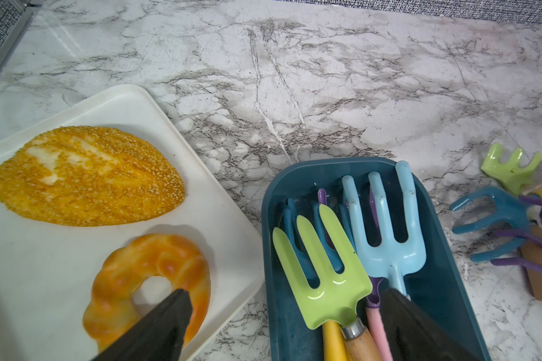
To turn away from the white tray at (45, 260), should the wrist camera pan left or right?
A. right B. left
A
If the gripper moved a little to the left in this view, would it get closer to the glazed doughnut at (158, 254)?
A. no B. yes
B
Imagine arms parked at each side of the frame. Which arm, left or right, would need to stretch less to reach the dark teal storage box at (435, 286)?
A. right B. left
A
Turned upside down by a half turn, would the image show the dark teal storage box at (435, 286) in its right half?
A. no B. yes
A
